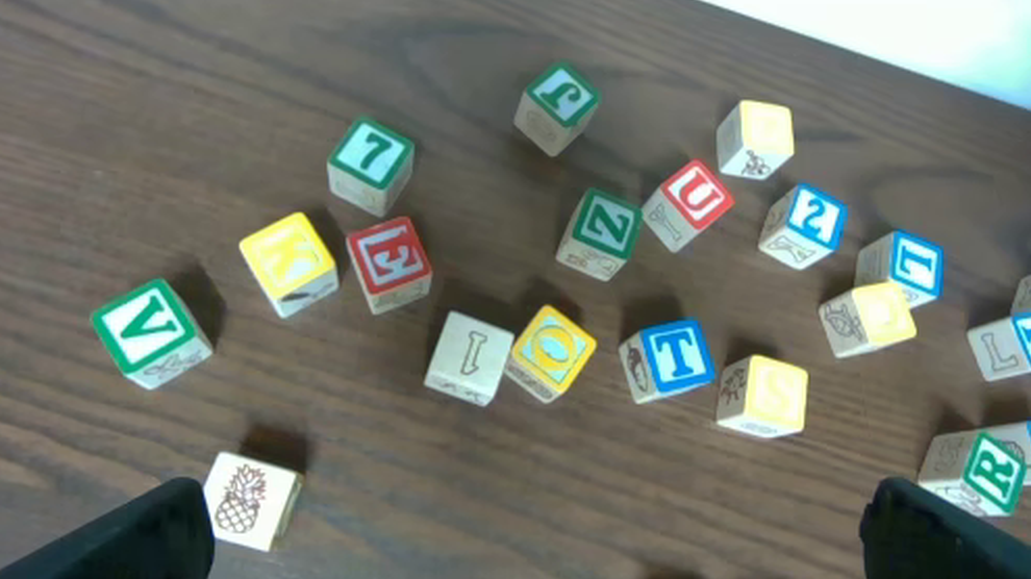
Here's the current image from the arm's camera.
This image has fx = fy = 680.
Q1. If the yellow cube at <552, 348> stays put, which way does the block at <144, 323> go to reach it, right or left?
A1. Right

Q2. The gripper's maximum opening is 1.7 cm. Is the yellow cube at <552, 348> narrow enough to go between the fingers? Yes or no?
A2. No

